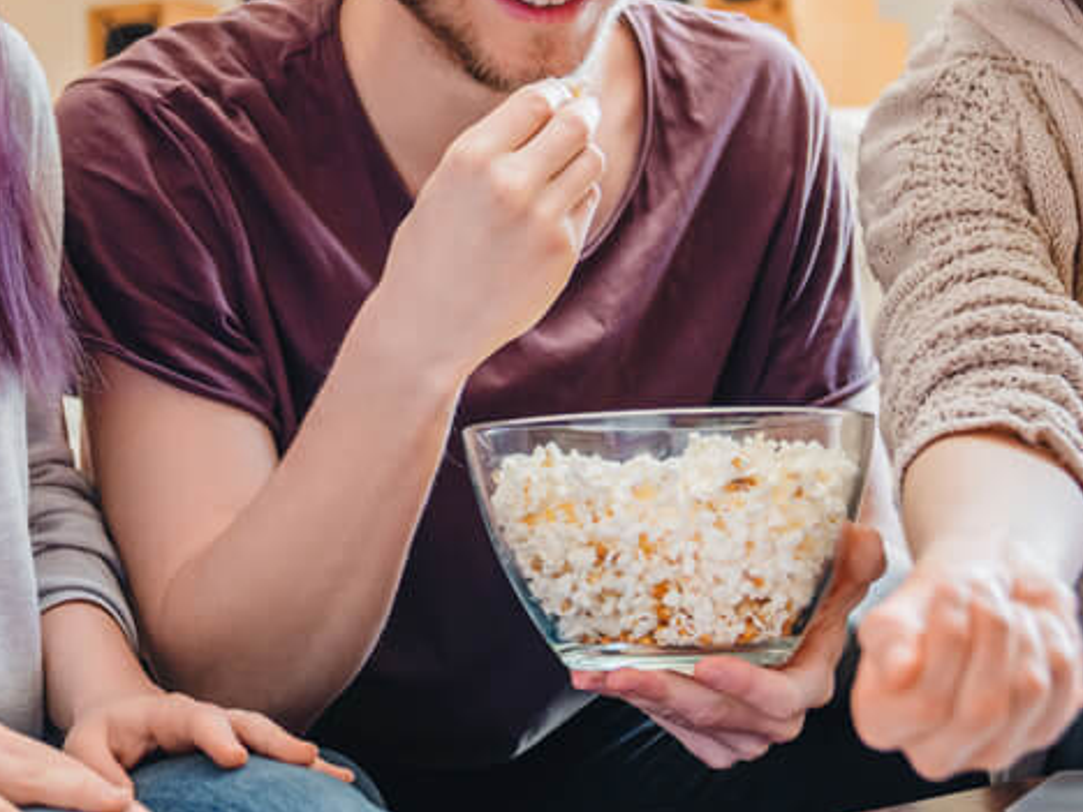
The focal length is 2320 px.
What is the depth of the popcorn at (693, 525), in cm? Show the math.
Edges: (471, 479), (867, 470)
Physical span ~ 18.1 cm
Span in the image = sqrt((867 - 471)**2 + (479 - 470)**2) = 396 px
Depth = focal length * physical span / span in the image = 2320 * 18.1 / 396 = 106.0 cm
